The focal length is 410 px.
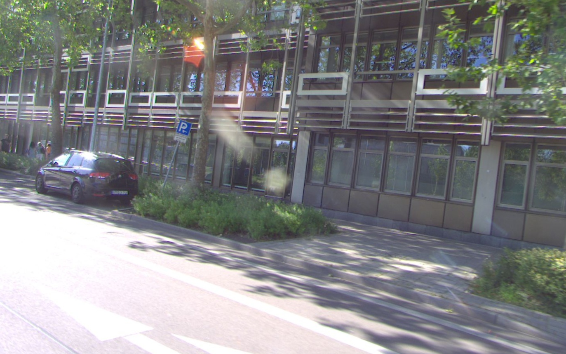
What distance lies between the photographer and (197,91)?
2547 cm

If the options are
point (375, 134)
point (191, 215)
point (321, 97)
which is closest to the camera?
point (191, 215)

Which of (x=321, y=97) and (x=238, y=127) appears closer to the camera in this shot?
(x=321, y=97)

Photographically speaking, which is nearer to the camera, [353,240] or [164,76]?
[353,240]

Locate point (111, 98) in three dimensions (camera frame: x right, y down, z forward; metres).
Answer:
(-12.12, -5.37, 30.62)

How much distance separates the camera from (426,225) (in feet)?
45.8

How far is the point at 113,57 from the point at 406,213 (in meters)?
23.5

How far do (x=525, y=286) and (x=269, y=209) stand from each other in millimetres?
6265

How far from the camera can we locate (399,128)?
14807 mm

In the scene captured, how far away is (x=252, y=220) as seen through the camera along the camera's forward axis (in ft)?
32.3

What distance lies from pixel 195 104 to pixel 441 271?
735 inches

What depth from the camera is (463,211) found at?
13.2 m

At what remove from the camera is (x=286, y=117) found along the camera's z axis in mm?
19816

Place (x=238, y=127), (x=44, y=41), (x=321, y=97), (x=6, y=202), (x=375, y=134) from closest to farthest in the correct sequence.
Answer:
(x=6, y=202)
(x=375, y=134)
(x=321, y=97)
(x=238, y=127)
(x=44, y=41)

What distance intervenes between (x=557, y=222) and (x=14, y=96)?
135ft

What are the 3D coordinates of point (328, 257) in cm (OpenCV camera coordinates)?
(97, 162, 840)

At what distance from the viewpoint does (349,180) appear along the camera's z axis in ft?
52.7

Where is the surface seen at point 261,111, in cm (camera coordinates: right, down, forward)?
(-109, -337, 2212)

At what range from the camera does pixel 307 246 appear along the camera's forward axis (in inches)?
369

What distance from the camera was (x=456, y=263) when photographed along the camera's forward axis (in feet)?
29.7

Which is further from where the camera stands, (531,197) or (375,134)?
(375,134)

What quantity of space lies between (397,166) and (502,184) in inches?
157

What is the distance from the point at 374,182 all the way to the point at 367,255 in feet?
22.6
